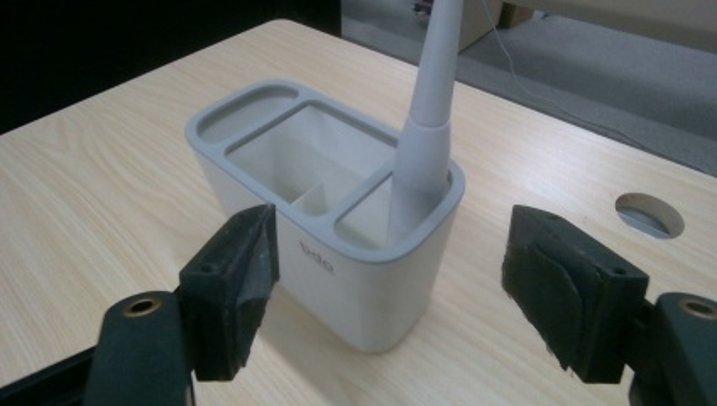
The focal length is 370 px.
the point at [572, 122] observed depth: 59.1 inches
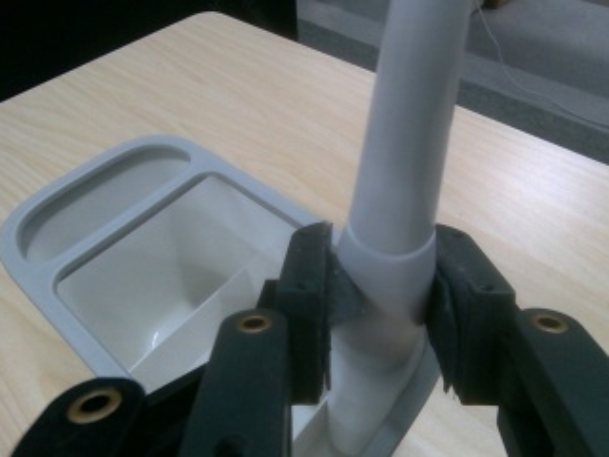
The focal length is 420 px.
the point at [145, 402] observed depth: 2.5 inches
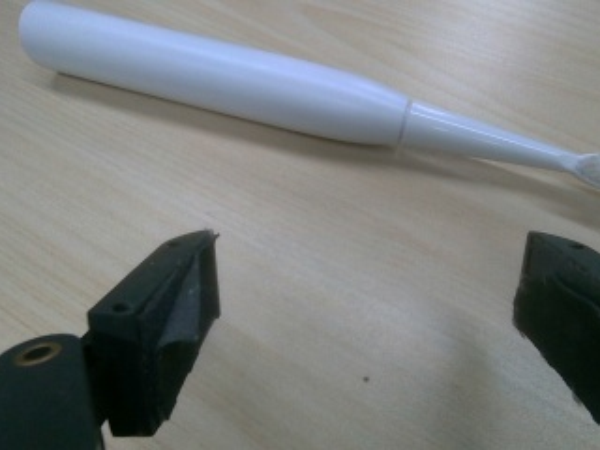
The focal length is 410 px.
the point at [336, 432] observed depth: 4.4 inches
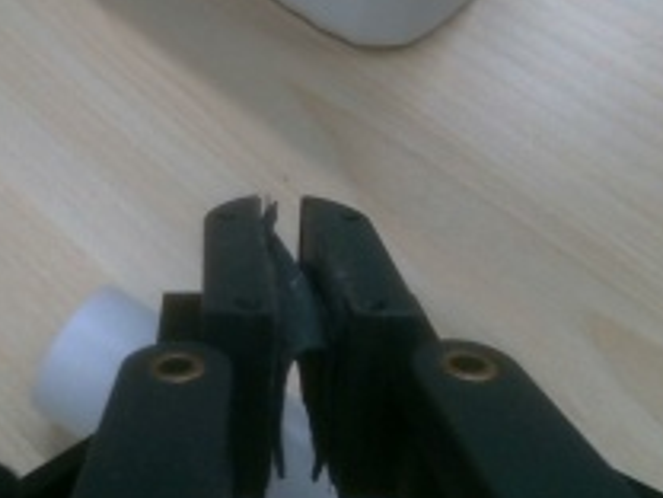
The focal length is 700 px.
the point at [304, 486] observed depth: 3.7 inches
